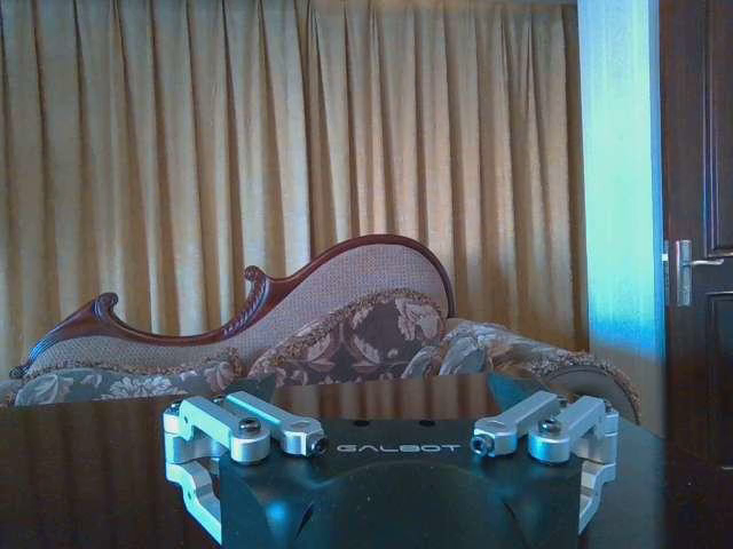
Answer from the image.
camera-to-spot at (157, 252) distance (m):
2.23
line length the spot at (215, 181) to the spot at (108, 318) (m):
0.88
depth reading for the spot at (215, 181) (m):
2.26
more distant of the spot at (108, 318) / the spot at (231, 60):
spot at (231, 60)
